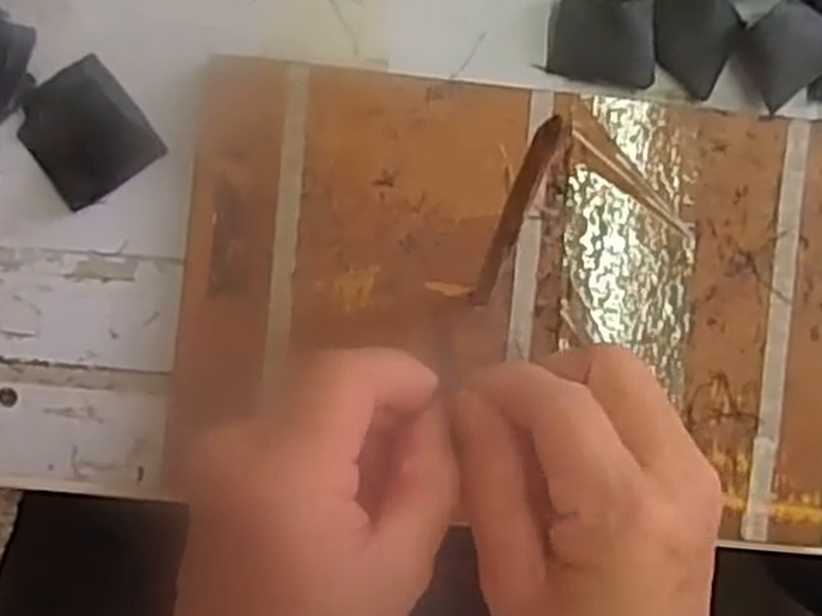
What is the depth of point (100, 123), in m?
0.400
